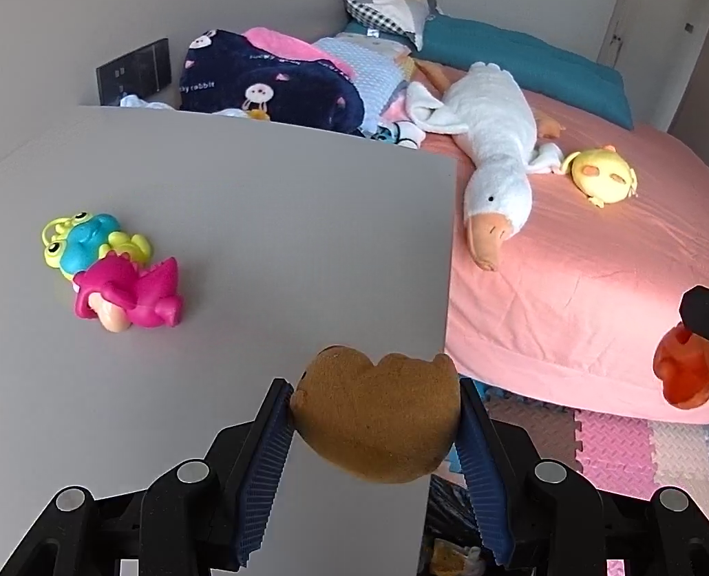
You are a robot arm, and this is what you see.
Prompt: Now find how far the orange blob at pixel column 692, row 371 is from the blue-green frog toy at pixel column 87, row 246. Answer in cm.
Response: 32.5 cm

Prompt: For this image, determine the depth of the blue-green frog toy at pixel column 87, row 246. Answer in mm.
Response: 227 mm

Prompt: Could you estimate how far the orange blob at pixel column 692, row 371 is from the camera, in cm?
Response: 12.8 cm

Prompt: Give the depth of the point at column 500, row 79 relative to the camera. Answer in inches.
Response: 42.4 in

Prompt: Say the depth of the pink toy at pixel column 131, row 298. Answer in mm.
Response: 201 mm

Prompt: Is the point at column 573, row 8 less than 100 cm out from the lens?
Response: no

